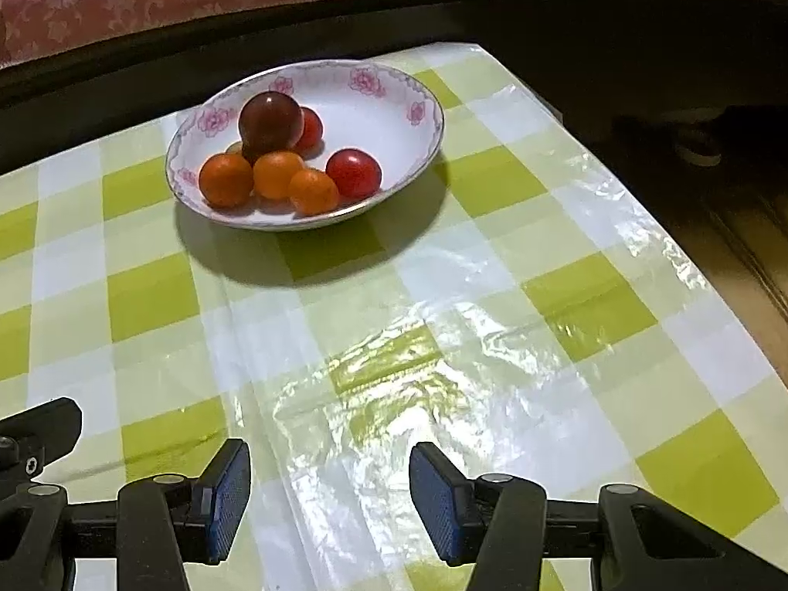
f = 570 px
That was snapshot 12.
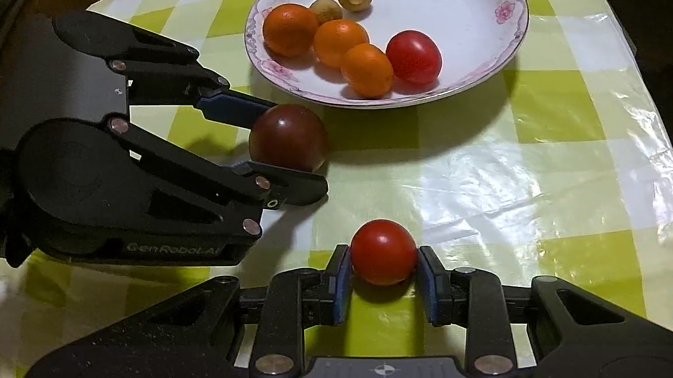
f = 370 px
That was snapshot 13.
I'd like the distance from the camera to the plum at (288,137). 6.7 inches
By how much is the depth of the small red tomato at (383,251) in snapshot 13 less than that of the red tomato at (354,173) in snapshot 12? 7.5 inches
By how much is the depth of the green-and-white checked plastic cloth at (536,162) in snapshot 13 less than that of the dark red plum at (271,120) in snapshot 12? 5.7 inches
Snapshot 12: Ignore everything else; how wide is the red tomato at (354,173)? 1.1 inches
